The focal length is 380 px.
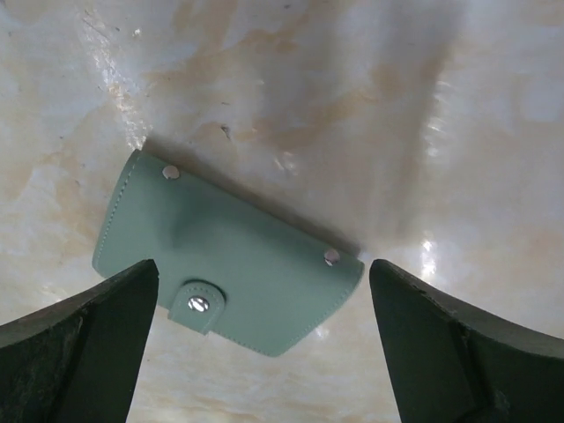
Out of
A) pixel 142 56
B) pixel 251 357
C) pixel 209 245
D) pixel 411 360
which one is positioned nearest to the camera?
pixel 411 360

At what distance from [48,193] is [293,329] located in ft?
0.419

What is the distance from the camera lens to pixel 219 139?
0.143 metres

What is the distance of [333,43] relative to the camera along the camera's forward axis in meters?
0.118

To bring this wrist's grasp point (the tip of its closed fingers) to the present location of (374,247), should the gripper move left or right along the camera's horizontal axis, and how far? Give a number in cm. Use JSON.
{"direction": "right", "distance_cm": 4.7}

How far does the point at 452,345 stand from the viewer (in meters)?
0.083

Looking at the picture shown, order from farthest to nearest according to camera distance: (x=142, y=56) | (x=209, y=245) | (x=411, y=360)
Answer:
1. (x=209, y=245)
2. (x=142, y=56)
3. (x=411, y=360)

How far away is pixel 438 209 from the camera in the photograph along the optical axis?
150 millimetres

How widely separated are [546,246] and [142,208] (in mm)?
164

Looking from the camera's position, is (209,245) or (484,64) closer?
(484,64)

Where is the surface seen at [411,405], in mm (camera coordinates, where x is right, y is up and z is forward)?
(36, -54, 105)

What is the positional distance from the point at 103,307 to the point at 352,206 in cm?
9.8

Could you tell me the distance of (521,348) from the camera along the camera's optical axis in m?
0.068

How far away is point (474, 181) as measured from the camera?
0.142m

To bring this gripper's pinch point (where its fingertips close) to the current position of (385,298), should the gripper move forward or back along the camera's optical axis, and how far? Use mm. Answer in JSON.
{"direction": "back", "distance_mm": 20}

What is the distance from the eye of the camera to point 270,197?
15.6cm

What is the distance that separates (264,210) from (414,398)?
0.290 feet

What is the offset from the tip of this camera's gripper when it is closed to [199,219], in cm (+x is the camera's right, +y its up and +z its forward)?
(-2.5, 1.8, 0.2)

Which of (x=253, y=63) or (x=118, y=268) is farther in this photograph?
(x=118, y=268)

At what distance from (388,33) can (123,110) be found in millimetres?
95

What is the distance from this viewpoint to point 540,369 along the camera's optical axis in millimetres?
56

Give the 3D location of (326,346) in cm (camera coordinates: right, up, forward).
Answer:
(2.5, -7.6, 21.4)

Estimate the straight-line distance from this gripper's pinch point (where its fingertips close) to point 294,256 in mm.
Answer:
15

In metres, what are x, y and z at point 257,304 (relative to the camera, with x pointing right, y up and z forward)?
(-0.011, -0.042, 0.171)

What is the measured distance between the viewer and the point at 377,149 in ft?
0.453

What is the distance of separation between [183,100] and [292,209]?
6.0cm
